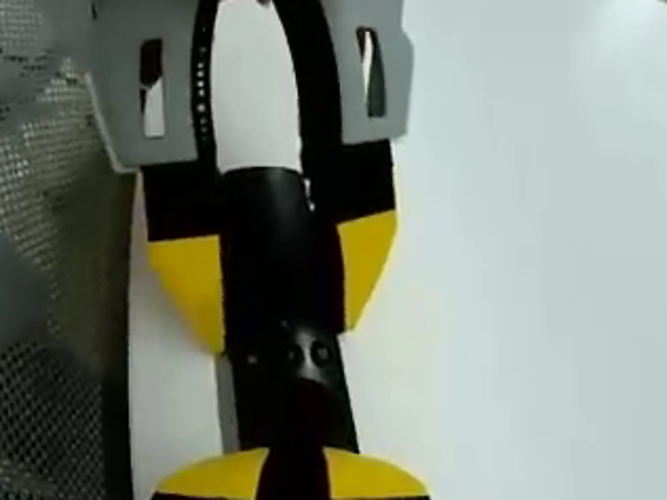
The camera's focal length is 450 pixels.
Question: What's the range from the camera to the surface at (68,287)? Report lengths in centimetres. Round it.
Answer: 17 cm, roughly.

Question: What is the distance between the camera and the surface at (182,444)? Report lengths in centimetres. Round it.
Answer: Close to 13 cm.

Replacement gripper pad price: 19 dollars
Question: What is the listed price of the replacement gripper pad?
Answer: 19 dollars

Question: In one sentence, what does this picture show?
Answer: It shows a close view of a black, grey and yellow mechanical device, likely a gripper, over a plain white surface.

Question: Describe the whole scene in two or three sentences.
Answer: A mechanical device with black, grey and yellow parts extends over a smooth, pale surface. A dark, mesh-like material runs along the left side, while the right side is mostly empty and white.

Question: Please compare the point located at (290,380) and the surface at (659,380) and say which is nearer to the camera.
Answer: The point located at (290,380) is nearer the lens.

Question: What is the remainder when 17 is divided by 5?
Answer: 2

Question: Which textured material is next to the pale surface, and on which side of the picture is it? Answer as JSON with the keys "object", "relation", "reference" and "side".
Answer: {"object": "dark mesh-like material", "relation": "next to", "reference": "pale surface", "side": "left"}

